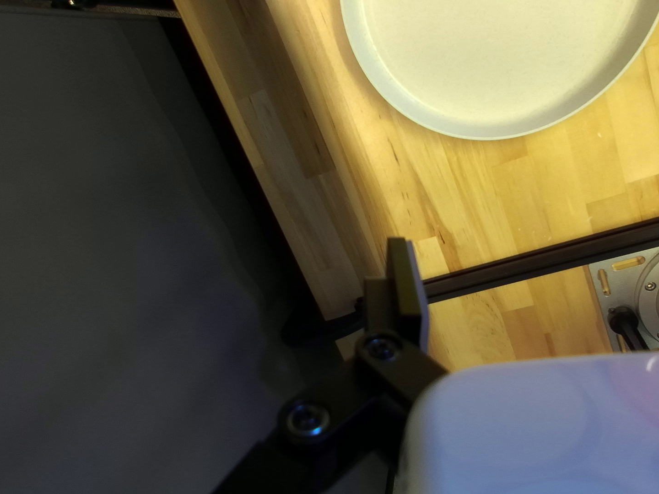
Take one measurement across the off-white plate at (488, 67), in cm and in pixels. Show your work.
Physical span ≈ 21.4 cm
Edge pixels: (363, 69), (624, 69)
Span in pixels = 624 − 363 = 261 px
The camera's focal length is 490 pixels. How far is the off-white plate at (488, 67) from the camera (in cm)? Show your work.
Depth = focal length × physical span / span in pixels = 490 × 21.4 / 261 = 40.2 cm
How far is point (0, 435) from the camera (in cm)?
31.2
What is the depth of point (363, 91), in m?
0.449
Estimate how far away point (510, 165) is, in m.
0.448
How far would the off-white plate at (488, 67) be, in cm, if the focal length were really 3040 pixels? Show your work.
Depth = focal length × physical span / span in pixels = 3040 × 21.4 / 261 = 249.3 cm
